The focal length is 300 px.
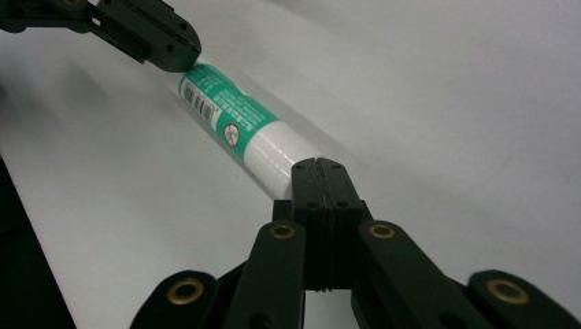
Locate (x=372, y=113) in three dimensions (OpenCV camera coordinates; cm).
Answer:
(3.9, -2.4, 13.9)

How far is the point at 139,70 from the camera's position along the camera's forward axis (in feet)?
0.640

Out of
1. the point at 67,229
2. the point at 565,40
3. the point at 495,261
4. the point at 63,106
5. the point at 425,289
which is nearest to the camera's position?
the point at 425,289

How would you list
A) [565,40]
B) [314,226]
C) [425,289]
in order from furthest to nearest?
[565,40], [314,226], [425,289]

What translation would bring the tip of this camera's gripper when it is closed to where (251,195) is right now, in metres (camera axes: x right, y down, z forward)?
(-0.027, 0.006, 0.028)

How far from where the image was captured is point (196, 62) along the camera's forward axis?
14.9 centimetres

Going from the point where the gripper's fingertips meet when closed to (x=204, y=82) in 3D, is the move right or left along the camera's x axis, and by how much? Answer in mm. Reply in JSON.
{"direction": "left", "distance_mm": 48}

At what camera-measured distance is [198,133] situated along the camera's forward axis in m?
0.162

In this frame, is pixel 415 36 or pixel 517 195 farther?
pixel 415 36

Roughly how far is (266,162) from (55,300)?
0.139m

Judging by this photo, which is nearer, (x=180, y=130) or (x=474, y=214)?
(x=474, y=214)

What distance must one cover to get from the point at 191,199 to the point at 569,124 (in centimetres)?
16.5

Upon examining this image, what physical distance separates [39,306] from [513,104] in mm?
246

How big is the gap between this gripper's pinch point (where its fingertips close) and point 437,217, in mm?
51

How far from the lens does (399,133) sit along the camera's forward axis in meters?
0.132

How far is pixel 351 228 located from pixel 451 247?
6.1 cm

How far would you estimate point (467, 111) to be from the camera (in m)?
0.127

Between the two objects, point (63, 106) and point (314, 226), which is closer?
point (314, 226)

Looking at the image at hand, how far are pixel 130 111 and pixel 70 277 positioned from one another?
97 millimetres

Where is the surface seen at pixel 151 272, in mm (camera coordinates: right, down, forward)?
(-65, 50, 140)

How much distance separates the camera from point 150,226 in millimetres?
149

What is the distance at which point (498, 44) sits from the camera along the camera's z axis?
13.4 centimetres

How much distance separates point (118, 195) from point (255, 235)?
0.280ft

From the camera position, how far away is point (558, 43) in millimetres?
127

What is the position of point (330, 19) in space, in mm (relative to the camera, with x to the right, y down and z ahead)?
(23, -81, 166)

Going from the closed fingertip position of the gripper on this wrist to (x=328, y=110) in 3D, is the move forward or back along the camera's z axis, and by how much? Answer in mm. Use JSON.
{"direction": "forward", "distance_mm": 33}

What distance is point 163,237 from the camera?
14.5 centimetres
